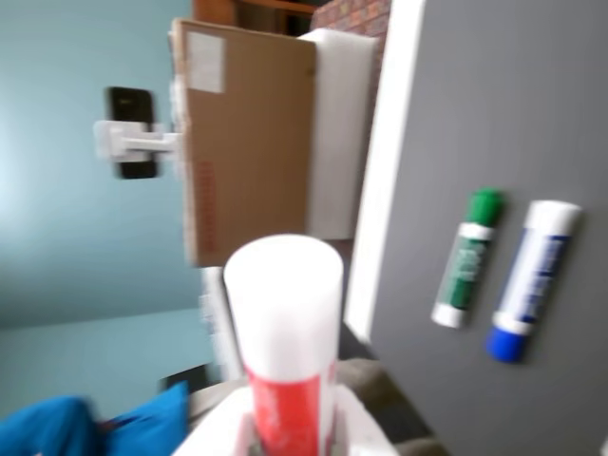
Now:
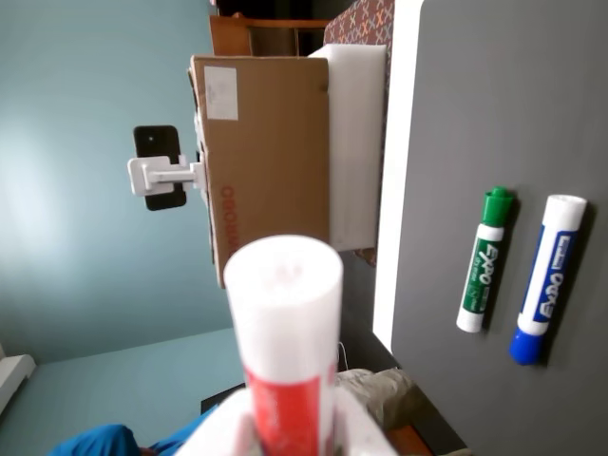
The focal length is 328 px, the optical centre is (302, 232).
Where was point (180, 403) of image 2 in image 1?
[138, 382]
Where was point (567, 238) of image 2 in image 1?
[559, 243]
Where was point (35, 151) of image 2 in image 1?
out of view
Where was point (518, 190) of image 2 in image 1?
[509, 192]
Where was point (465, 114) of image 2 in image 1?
[464, 111]
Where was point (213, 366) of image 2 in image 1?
[174, 346]
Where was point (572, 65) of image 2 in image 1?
[581, 71]
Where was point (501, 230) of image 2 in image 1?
[490, 230]
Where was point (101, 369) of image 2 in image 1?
[54, 345]
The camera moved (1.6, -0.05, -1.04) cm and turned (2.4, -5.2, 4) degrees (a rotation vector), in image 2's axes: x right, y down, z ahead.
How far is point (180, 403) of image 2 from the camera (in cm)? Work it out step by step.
Match in image 1: (138, 382)
Lens distortion: small
Without the rotation = (138, 382) rotated by (-2.4, 5.2, -4) degrees = (182, 403)
Disparity in x = 182 − 180 = 2 px, too small to triangulate
Depth by eye ≈ 232.2 cm
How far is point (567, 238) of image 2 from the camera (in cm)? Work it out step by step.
Match in image 1: (559, 243)
Lens distortion: small
Without the rotation = (559, 243) rotated by (-2.4, 5.2, -4) degrees = (612, 238)
Disparity in x = 612 − 567 = 45 px
Pixels from centre = 612 − 302 = 310 px
Depth = (focal length × move right − pixels from centre × move ahead) / disparity = (328 × 1.6 − 310 × (-1.04)) / 45 = (524.8 − (-322.4)) / 45 = 847.2 / 45 = 18.8 cm
